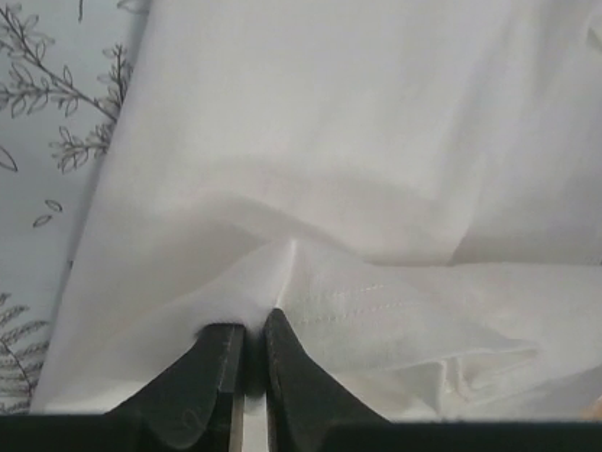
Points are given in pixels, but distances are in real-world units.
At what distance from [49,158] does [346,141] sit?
0.087m

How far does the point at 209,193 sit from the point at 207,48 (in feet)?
0.133

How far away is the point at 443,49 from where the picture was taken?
0.179 meters

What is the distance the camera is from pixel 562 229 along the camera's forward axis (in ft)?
0.826

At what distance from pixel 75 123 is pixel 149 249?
0.140 ft

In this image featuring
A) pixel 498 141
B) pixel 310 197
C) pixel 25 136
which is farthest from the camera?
pixel 498 141

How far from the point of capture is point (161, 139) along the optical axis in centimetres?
15.1

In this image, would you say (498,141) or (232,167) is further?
(498,141)

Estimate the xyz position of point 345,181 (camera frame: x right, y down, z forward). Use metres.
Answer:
(0.014, -0.014, 0.185)

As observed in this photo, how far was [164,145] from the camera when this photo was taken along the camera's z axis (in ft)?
0.500

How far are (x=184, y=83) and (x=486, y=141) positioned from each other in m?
0.111

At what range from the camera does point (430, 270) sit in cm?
21.0

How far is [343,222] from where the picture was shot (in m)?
0.191

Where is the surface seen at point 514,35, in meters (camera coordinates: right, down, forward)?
(0.068, -0.061, 0.189)

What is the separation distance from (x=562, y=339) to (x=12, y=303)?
19.0cm

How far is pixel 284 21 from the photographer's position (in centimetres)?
15.3

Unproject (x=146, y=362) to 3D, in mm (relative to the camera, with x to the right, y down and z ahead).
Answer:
(-47, 42, 170)

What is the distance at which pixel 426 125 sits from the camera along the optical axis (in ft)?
0.623

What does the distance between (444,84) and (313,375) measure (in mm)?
123

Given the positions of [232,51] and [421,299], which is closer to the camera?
[232,51]

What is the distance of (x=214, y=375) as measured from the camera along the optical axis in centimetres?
9.4

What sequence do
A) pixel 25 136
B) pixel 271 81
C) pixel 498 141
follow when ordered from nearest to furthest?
pixel 25 136 < pixel 271 81 < pixel 498 141

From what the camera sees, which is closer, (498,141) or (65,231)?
(65,231)
